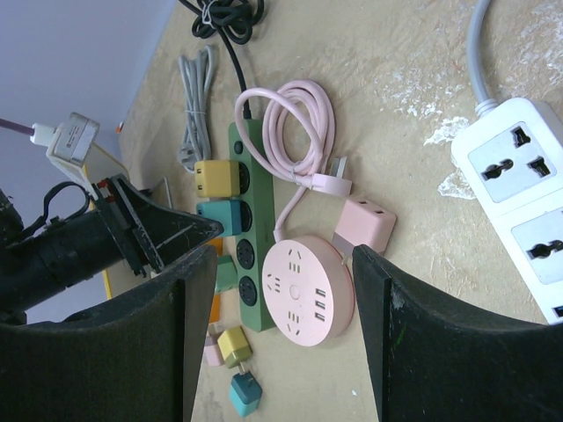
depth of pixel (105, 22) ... 23.7 in
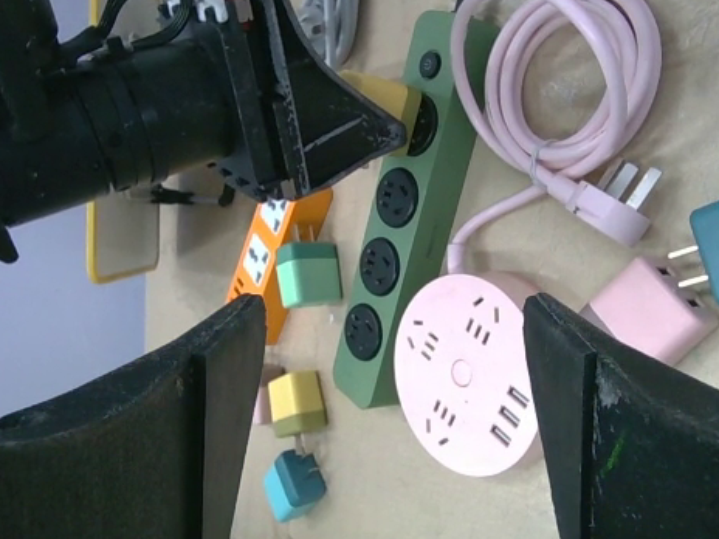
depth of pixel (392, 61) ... 16.3 in
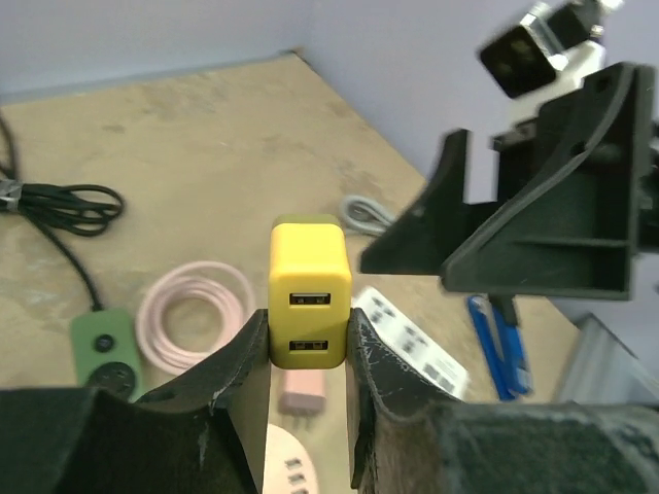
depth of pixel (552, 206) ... 6.8 in
